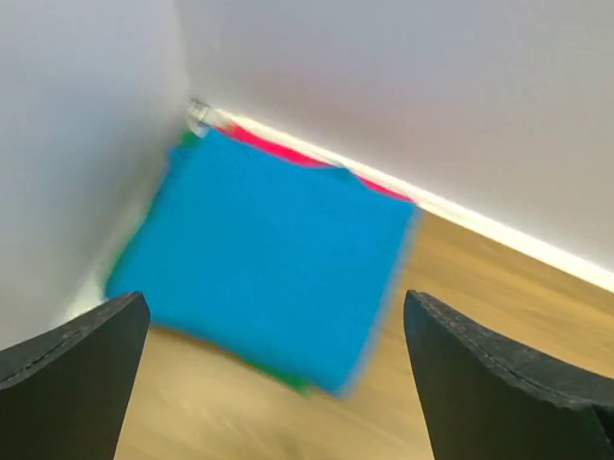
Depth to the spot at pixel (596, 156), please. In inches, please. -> 17.6 inches
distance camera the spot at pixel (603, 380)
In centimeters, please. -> 8.0 centimeters
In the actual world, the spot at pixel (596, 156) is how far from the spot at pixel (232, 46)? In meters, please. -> 0.379 meters
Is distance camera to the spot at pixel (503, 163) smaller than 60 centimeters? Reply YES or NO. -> YES
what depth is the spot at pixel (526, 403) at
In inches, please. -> 2.9 inches
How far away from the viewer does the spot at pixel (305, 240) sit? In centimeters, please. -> 45.7 centimeters
